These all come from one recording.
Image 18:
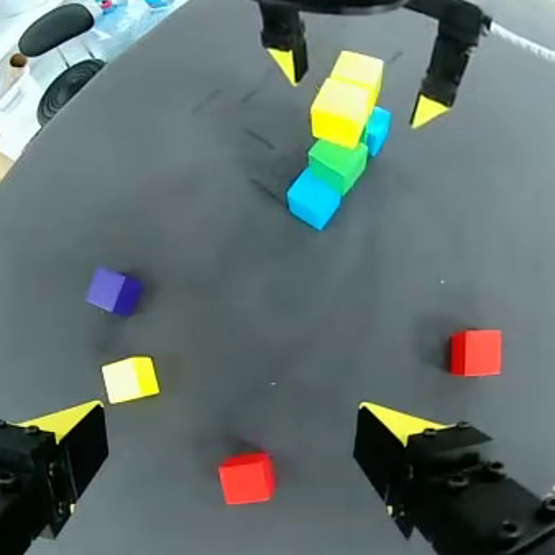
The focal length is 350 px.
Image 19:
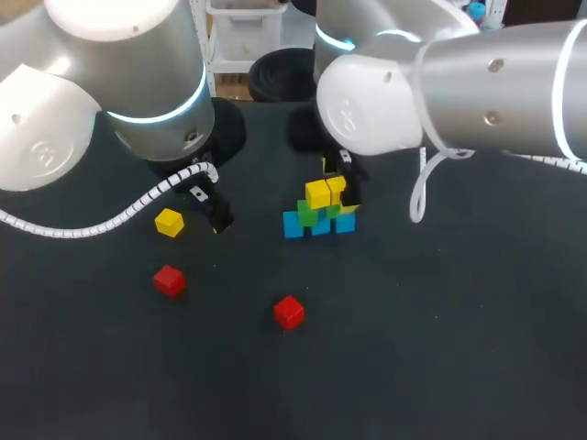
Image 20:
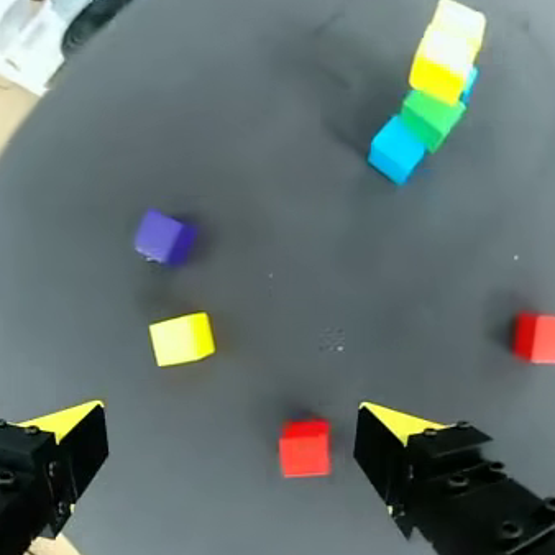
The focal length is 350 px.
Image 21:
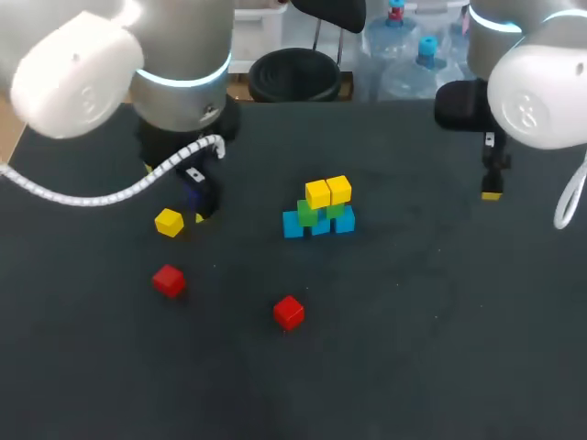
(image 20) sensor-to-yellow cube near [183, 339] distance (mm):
229
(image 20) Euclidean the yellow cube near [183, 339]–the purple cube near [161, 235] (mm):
73
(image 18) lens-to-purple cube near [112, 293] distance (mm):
263
